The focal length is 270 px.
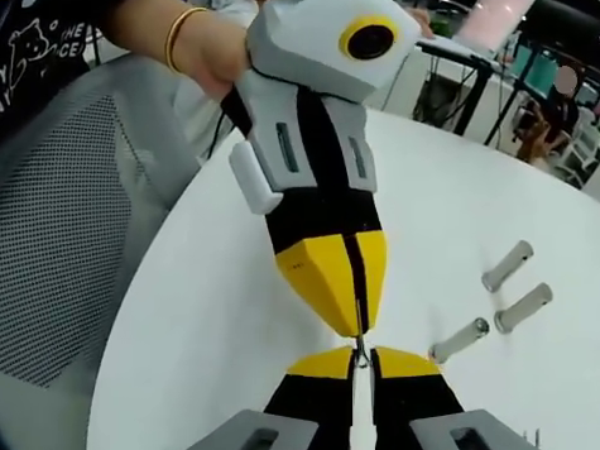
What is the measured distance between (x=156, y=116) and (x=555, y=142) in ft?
7.982

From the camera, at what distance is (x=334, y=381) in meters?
0.076

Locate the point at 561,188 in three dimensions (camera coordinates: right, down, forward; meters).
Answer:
(0.618, -0.094, 0.409)

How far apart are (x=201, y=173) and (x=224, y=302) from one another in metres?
0.169

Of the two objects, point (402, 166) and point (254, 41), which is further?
point (402, 166)

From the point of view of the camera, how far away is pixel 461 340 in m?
0.145

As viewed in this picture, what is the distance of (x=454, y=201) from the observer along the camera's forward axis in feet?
1.028

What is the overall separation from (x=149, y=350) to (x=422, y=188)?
1.152 ft

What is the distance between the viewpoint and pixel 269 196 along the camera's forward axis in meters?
0.104

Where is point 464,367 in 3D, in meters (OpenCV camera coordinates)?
(0.131, 0.121, 0.169)

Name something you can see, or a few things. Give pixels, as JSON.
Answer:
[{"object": "cotter pin", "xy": [361, 352]}]

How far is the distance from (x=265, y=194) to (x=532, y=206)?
18.62 inches

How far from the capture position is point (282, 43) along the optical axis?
0.315 ft

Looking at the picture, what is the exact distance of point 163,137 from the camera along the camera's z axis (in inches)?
11.05

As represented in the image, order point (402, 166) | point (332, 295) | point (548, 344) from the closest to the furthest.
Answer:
1. point (332, 295)
2. point (548, 344)
3. point (402, 166)

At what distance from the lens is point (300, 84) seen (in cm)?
12.5

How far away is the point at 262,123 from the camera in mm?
110

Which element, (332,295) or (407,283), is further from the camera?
(407,283)
